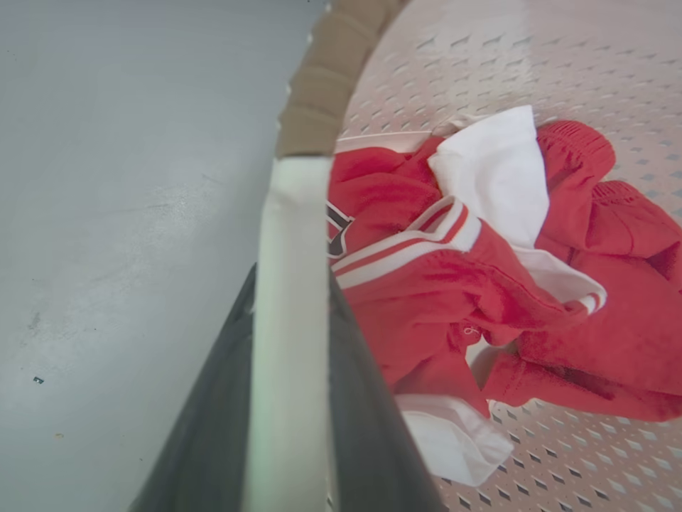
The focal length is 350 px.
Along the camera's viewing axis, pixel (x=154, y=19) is 0.331 m out.
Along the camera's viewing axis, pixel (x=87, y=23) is 0.313 m out.
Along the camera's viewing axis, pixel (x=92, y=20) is 0.314 m out.
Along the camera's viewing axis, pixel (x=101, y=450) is 0.323 m out.
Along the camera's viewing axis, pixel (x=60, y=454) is 0.311 m out.
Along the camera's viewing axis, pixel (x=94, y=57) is 0.317 m out.
